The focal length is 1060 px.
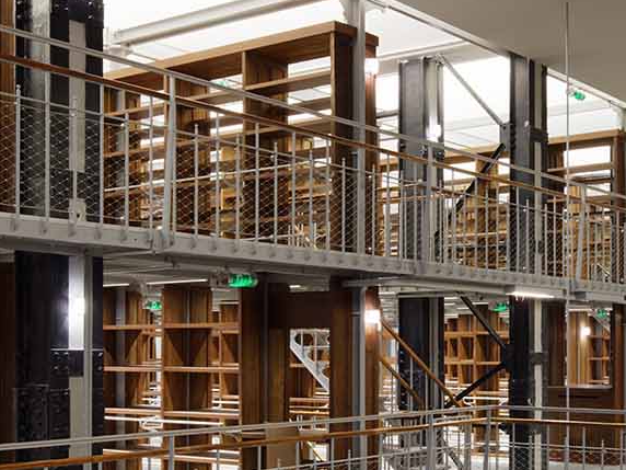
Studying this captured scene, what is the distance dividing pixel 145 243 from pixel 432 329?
4554 millimetres

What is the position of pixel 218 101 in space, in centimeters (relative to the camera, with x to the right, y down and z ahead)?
(-68, -95, 787)

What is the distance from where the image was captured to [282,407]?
700 centimetres

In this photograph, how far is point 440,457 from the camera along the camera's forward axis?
763 centimetres

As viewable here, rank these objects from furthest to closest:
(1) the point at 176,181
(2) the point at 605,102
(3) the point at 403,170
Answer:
(2) the point at 605,102
(3) the point at 403,170
(1) the point at 176,181

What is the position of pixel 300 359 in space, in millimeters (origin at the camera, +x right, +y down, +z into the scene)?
(-87, 896, 7516)

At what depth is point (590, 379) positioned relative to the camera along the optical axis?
11.5m

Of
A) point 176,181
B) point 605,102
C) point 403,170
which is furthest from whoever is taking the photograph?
point 605,102

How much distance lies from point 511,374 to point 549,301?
0.99m

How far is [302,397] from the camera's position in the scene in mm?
10167

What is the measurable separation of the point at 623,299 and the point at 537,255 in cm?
119

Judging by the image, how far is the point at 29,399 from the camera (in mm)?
5109

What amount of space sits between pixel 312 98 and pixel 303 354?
95.0 inches

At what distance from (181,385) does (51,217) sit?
3.46m

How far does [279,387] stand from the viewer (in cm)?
698

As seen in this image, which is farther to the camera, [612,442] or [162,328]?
[612,442]

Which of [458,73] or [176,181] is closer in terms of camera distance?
[176,181]

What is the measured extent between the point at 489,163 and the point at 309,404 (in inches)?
107

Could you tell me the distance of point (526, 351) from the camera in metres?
8.47

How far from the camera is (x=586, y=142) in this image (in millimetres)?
10091

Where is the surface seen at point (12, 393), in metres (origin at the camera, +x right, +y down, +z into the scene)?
(-1.56, 0.84, 5.57)

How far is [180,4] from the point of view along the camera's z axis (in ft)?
26.4
